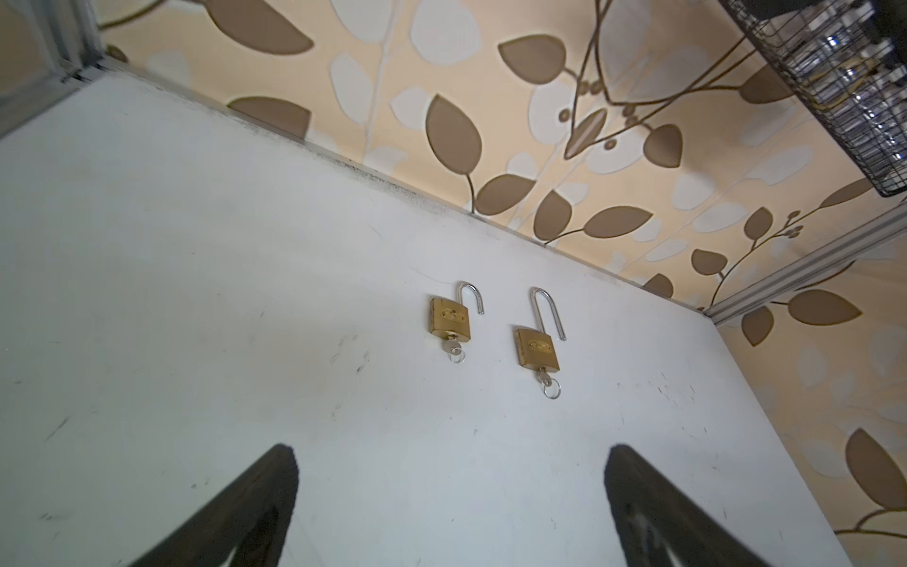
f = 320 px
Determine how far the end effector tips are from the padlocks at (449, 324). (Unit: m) about 0.258 m
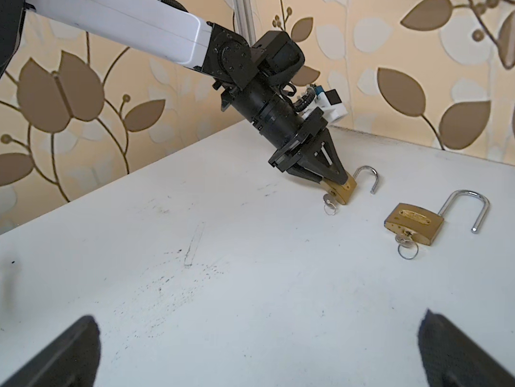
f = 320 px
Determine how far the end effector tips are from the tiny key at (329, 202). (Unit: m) about 0.405 m
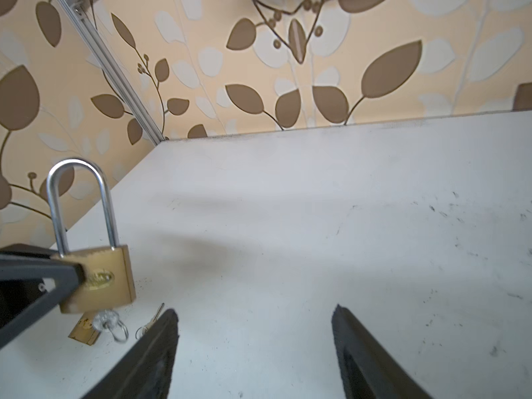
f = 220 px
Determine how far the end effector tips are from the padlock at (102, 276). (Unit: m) about 0.145 m
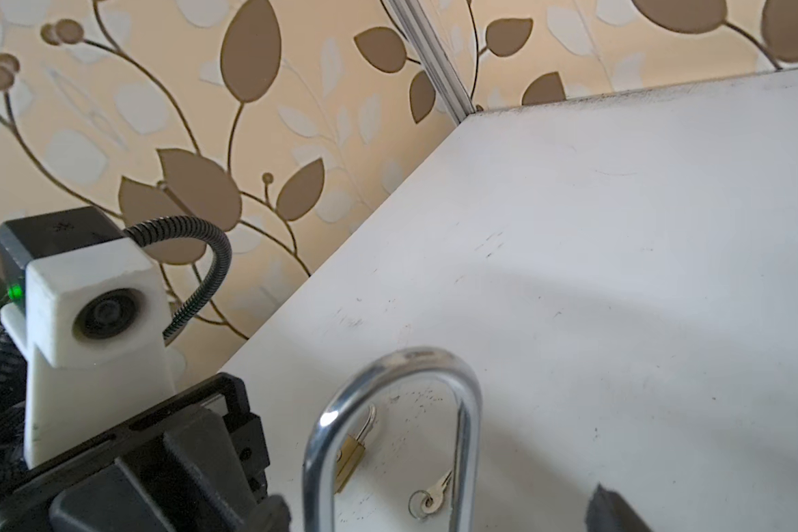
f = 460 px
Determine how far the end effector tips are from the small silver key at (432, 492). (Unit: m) about 0.247 m
